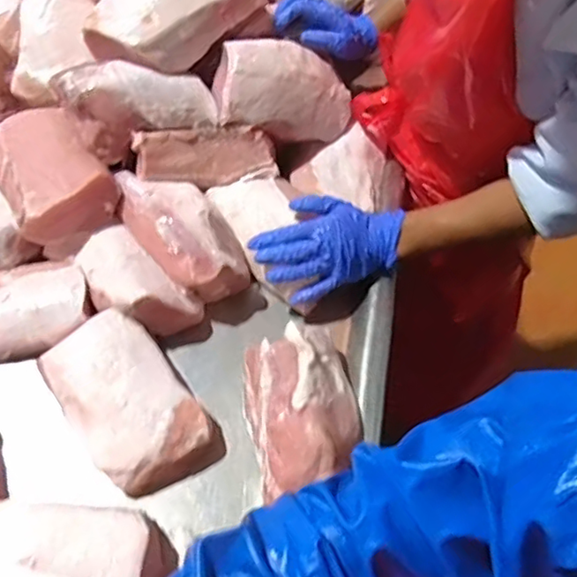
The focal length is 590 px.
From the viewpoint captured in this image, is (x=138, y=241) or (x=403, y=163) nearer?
(x=138, y=241)

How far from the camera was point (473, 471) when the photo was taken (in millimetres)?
333

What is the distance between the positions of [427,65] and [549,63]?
0.125 meters

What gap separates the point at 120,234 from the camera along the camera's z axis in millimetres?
666

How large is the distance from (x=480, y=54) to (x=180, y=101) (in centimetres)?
33.8

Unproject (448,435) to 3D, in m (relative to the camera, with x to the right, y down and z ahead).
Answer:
(0.100, 0.092, 0.370)

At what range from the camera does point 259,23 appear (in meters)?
0.750

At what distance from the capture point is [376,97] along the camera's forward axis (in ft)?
2.427

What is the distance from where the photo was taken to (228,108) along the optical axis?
0.694 m

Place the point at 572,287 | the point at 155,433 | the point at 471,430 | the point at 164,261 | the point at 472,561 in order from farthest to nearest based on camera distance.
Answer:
the point at 572,287 > the point at 164,261 > the point at 155,433 > the point at 471,430 > the point at 472,561

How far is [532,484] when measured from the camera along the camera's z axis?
29.2cm

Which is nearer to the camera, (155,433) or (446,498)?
(446,498)

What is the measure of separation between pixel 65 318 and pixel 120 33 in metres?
0.322

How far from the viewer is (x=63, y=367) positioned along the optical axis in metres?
0.580

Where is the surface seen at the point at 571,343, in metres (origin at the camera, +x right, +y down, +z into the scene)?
(0.781, 0.152, 1.629)

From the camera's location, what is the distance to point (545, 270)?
1.655 metres

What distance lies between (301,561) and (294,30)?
25.45 inches

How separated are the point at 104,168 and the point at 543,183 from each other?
473 millimetres

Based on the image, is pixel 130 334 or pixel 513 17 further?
pixel 130 334

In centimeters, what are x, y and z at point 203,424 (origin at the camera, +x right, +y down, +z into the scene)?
(-8.4, 13.4, 58.1)

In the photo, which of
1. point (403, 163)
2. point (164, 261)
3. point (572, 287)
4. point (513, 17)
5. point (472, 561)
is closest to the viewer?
point (472, 561)

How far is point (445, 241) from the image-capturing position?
651 millimetres

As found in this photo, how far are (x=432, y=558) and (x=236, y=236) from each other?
445 mm
